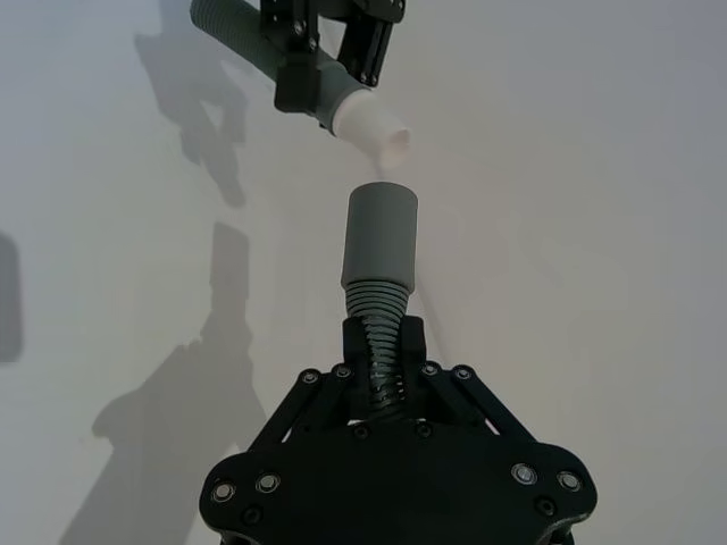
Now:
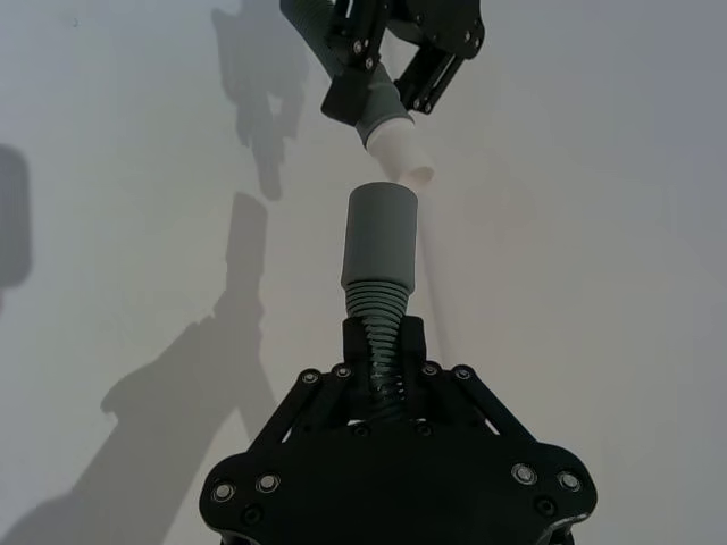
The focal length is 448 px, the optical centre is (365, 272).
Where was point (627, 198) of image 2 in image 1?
[581, 164]
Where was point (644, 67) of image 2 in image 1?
[573, 37]
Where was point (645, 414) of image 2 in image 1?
[637, 370]
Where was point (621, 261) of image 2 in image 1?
[587, 226]
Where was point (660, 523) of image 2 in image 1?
[671, 474]
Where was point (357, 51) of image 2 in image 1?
moved
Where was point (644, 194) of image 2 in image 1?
[596, 158]
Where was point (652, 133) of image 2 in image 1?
[592, 98]
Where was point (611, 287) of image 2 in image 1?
[582, 253]
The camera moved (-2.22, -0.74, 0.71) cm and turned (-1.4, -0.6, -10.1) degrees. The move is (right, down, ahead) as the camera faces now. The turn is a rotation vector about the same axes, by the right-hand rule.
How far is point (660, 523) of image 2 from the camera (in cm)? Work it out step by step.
In image 1: (671, 474)
Lens distortion: small
Corrected for the turn = (671, 474) rotated by (1.4, 0.6, 10.1) degrees = (635, 513)
Shift in x = 635 - 660 = -25 px
Pixels from centre = 635 - 365 = 270 px
Depth = (focal length * move right - pixels from centre * move ahead) / shift = (448 * (-2.22) - 270 * 0.71) / (-25) = (-994.56 - 191.7) / (-25) = -1186.26 / (-25) = 47.5 cm
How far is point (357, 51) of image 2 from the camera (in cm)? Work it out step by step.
In image 1: it moved, so can't triangulate
Estimated depth ~ 18.9 cm
